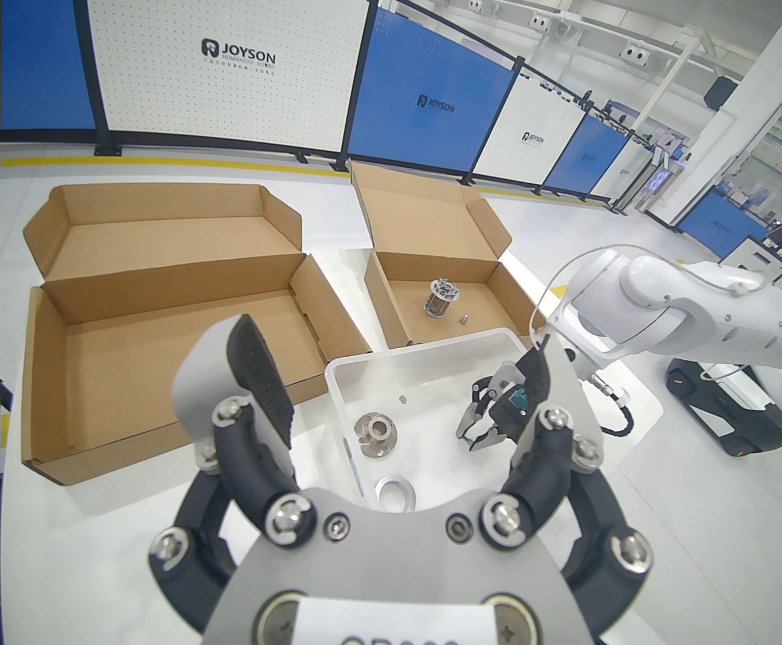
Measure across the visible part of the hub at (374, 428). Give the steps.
True span ≈ 5.8 cm
Edge pixels: (370, 413), (384, 457)
Apparent span = √((384 - 370)² + (457 - 413)²) = 46 px
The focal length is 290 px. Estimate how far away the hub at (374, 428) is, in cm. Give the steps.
Distance = focal length · true span / apparent span = 290 · 5.8 / 46 = 36.6 cm
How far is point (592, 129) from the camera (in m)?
2.883
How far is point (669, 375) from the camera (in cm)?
155.6
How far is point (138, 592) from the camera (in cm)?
23.2
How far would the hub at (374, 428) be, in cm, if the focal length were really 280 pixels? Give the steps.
Distance = focal length · true span / apparent span = 280 · 5.8 / 46 = 35.3 cm
